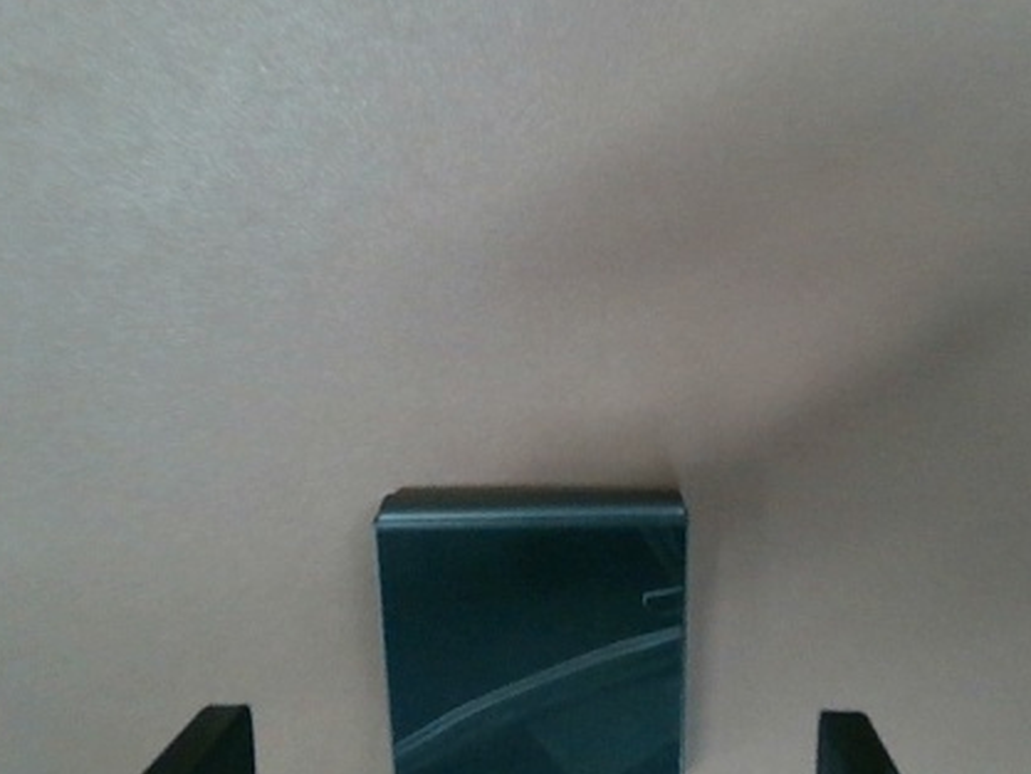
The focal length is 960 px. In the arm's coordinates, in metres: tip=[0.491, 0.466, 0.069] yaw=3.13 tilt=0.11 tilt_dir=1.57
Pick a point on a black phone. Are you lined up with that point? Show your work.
Black phone: at (532, 651)
Spot straight below the gripper: (556, 594)
Gap right in the image ≈ -0.006 m
Gap up in the image ≈ -0.014 m
Image right, in the arm's axes = (cos(yaw), sin(yaw)) = (cos(3.13), sin(3.13)) = (-1.000, 0.012)
Image up, in the arm's axes = (-sin(yaw), cos(yaw)) = (-0.012, -1.000)
Move = gap right × image right + gap up × image up = -0.006 × (-1.000, 0.012) + (-0.014) × (-0.012, -1.000) = (0.006, 0.014) m
Target = tip + move = (0.491, 0.466) + (0.006, 0.014) = (0.497, 0.480) m
Length of the move = √(0.006² + 0.014²) = 0.015 m
Lined up (within 0.02 m)? 0.015 < 0.02, so yes
